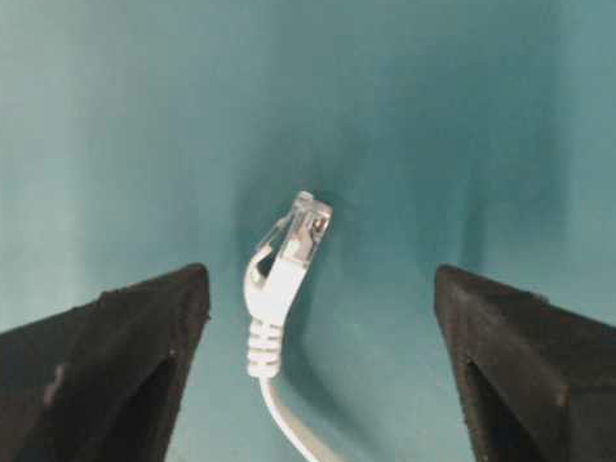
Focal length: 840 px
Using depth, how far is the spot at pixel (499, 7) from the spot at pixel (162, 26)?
About 0.068 m
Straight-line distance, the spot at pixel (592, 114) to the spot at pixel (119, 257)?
About 0.102 m
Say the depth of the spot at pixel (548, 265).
About 0.170 m
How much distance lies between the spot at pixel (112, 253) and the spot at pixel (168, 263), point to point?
About 0.012 m
